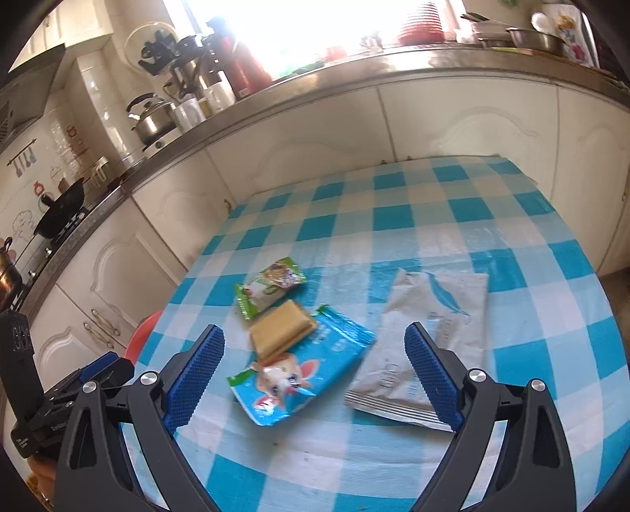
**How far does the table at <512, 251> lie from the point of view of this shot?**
20.2 cm.

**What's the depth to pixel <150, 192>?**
62.6 cm.

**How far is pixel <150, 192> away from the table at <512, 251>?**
88.9 cm.

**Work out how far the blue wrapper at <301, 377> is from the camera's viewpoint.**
17.8 cm.

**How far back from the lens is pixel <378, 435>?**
13.6 cm.

